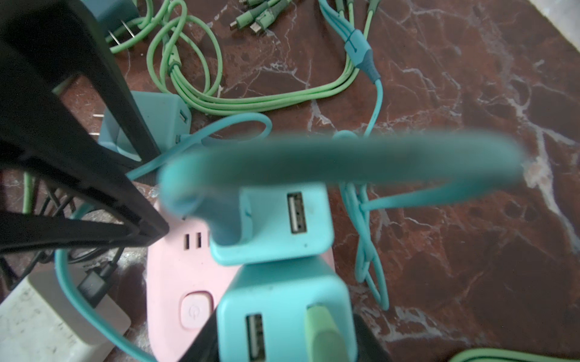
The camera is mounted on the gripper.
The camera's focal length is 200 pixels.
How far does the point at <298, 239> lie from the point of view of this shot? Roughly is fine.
64mm.
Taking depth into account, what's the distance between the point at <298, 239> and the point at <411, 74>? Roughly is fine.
174mm.
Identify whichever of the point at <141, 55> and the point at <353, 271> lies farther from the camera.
The point at <141, 55>.
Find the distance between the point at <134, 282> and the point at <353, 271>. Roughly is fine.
144mm.
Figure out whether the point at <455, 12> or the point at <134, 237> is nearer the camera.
The point at <134, 237>.
